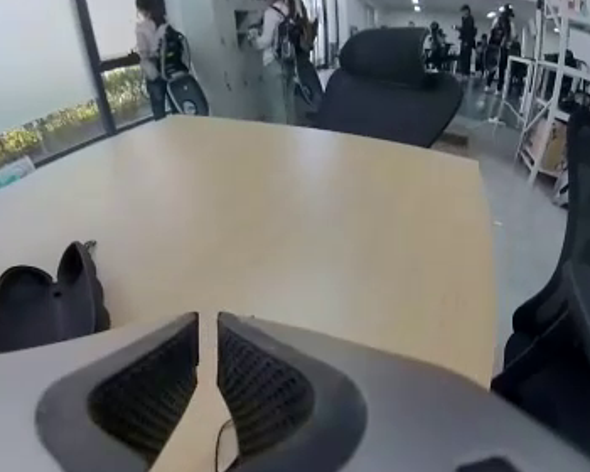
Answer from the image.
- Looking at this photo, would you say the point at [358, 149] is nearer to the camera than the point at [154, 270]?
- no
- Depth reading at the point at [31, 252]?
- approximately 0.275m
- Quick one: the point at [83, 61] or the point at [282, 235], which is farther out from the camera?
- the point at [83, 61]
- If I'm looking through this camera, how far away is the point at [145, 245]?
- approximately 0.324m
